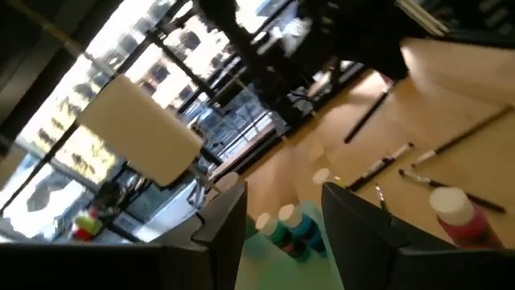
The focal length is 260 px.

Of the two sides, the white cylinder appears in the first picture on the right.
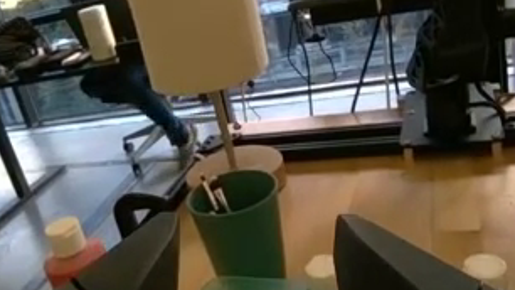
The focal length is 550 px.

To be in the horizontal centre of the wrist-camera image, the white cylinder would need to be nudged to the right.
